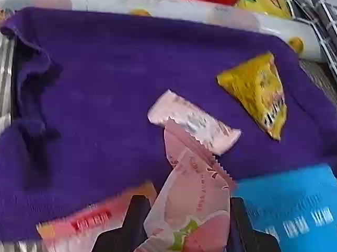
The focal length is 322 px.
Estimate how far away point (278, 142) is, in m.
0.327
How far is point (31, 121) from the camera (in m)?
0.206
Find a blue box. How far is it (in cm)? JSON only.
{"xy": [306, 218], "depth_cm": 20.0}
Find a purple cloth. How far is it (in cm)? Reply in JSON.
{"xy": [102, 82], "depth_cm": 29.4}
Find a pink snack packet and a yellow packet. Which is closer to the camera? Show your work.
Pink snack packet: pixel (186, 234), depth ≈ 10.7 cm
Yellow packet: pixel (259, 93), depth ≈ 31.8 cm
Compare the depths: 10.7 < 31.8
Answer: pink snack packet
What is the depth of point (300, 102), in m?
0.380
